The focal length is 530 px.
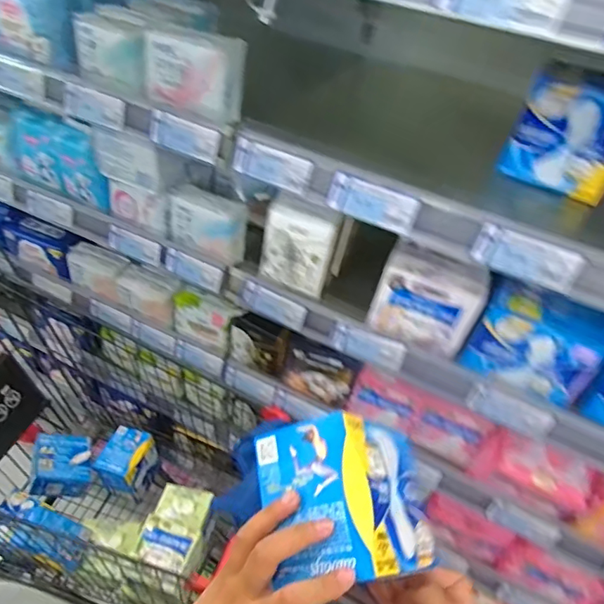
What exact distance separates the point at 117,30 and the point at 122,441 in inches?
28.88

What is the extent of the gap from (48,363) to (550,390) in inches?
43.54

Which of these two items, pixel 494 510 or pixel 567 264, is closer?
pixel 567 264

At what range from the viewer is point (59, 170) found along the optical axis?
0.853 m

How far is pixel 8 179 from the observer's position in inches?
34.96

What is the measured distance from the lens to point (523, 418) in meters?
0.675

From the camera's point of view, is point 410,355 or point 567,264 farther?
point 410,355

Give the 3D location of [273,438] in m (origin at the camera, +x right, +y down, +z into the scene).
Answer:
(-0.021, 0.099, 0.371)

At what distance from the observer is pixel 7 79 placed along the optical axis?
30.28 inches

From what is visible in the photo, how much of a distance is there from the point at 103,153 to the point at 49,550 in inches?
25.52

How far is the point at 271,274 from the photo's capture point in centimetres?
74.9

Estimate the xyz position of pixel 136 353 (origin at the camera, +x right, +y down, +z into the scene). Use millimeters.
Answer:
(-324, 101, 994)

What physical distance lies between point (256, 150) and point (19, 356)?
918 mm

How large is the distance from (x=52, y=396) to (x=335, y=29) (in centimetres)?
97.8

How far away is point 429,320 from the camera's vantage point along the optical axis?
0.679 m

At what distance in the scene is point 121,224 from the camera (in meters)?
0.829

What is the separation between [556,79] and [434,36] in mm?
408

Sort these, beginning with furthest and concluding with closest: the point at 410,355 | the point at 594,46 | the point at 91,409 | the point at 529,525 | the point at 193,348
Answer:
the point at 91,409
the point at 193,348
the point at 529,525
the point at 410,355
the point at 594,46

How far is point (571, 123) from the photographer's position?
0.606m

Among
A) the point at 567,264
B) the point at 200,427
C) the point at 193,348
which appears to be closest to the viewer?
the point at 567,264

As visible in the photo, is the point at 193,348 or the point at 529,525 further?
the point at 193,348

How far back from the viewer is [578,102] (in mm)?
594

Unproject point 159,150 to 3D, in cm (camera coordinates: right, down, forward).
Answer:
(-19.2, -19.9, 70.8)
